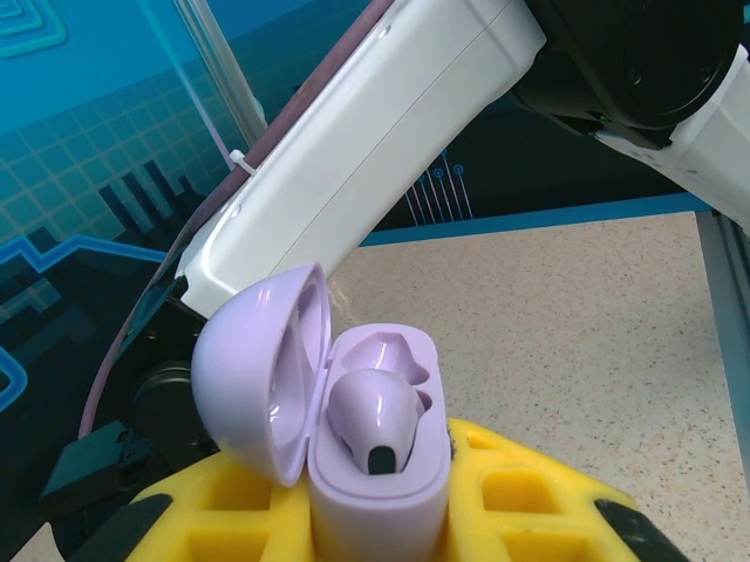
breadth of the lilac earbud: 1.3 centimetres
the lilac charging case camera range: 5.9 centimetres
